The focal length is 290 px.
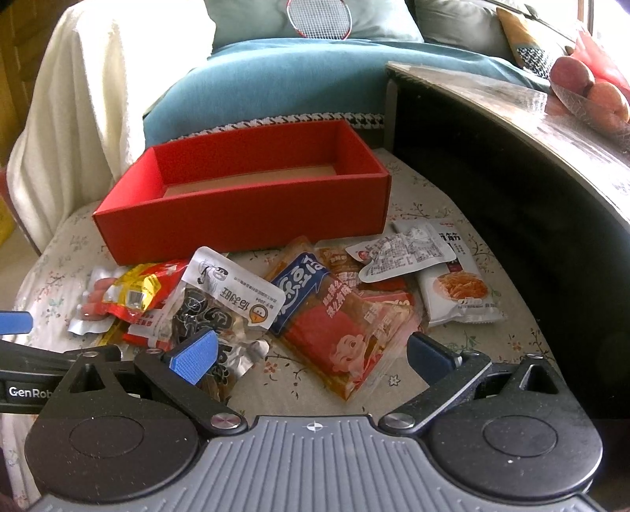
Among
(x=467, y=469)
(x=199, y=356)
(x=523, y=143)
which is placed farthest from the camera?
(x=523, y=143)

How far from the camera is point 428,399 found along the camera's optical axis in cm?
6.3

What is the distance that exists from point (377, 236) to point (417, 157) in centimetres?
17.3

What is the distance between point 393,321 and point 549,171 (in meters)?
0.171

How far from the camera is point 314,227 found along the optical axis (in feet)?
0.884

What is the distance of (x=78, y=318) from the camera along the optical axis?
227 millimetres

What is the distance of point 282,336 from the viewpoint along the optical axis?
21.8 centimetres

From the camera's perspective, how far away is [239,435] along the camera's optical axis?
0.174 feet

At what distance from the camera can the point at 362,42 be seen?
0.586 m

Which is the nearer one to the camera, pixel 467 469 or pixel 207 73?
pixel 467 469

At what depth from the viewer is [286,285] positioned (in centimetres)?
23.0

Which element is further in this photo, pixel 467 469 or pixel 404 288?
pixel 404 288

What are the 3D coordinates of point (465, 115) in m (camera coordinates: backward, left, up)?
(-0.241, -0.153, 0.153)

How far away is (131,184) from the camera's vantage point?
11.65 inches

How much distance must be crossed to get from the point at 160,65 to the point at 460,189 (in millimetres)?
467

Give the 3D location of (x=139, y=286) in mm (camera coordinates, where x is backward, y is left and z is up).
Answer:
(-214, 145, -17)

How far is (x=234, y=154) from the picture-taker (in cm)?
38.0

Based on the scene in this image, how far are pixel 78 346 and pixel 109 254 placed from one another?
12.9 centimetres

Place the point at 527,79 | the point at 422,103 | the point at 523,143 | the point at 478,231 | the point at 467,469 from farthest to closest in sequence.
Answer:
the point at 527,79
the point at 422,103
the point at 478,231
the point at 523,143
the point at 467,469

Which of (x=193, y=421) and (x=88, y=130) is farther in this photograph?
(x=88, y=130)

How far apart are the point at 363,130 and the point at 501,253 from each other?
0.282 m

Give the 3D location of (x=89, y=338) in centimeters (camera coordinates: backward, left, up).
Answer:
(-22.1, 22.0, -7.1)

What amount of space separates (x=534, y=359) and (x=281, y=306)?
17.6cm
